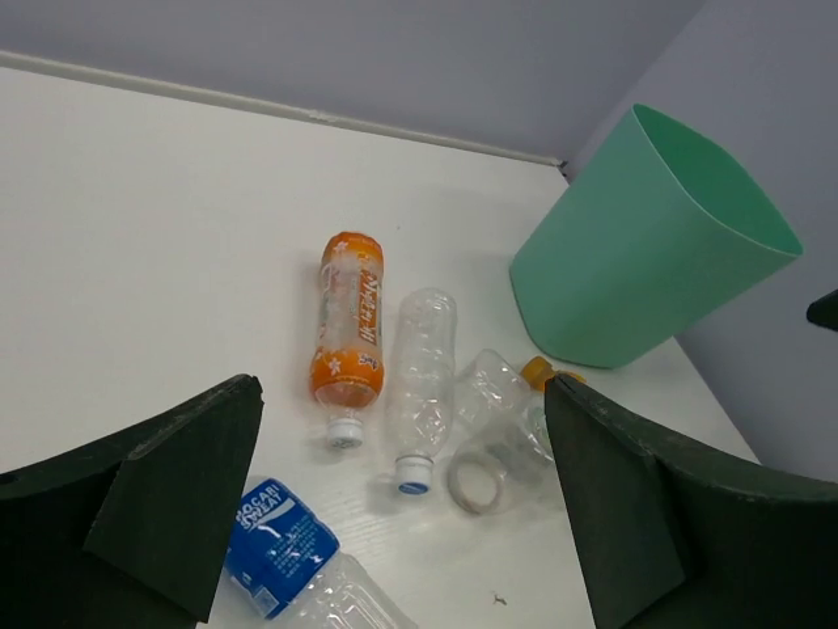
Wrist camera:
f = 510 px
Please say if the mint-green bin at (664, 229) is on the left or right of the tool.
Right, that's it.
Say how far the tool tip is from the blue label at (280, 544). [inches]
roughly 9.0 in
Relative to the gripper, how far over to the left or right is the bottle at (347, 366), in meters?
It's 0.057 m to the left.
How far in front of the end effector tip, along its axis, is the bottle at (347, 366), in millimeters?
163 mm from the fingertips.
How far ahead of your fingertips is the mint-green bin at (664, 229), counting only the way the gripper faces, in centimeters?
Close to 30.2 cm.
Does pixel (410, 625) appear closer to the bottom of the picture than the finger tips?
Yes.
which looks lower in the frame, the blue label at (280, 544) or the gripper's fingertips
The blue label at (280, 544) is lower in the frame.
